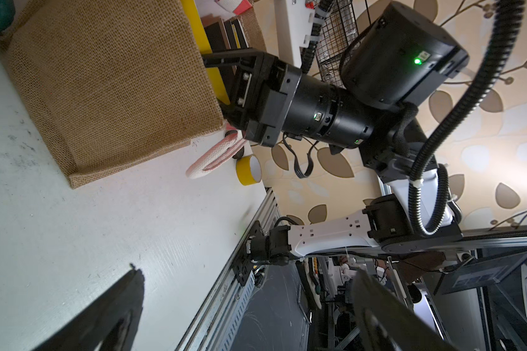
How far does the hand need to go straight ahead to be even with the canvas bag at <110, 71> (m)? approximately 0.142 m
Does the end effector have to travel left to line up with the canvas bag at <110, 71>? yes
